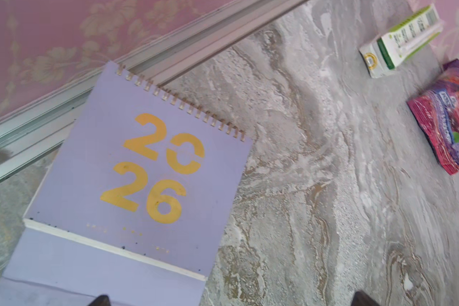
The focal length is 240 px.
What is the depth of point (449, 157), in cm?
38.0
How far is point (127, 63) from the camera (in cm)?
27.2
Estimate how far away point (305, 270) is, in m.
0.277
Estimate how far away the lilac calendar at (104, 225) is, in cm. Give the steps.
Physical size ≈ 14.9 cm
Opposite edges: (34, 196), (210, 270)
Apparent size = √((210 - 34)² + (270 - 196)²) = 191 px
Distance from the camera = focal length · physical size / apparent size = 240 · 14.9 / 191 = 18.7 cm
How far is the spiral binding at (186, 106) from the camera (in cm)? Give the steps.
Physical size ≈ 13.0 cm
Opposite edges: (118, 69), (244, 137)
Apparent size = √((244 - 118)² + (137 - 69)²) = 143 px
Distance from the camera = focal length · physical size / apparent size = 240 · 13.0 / 143 = 21.8 cm
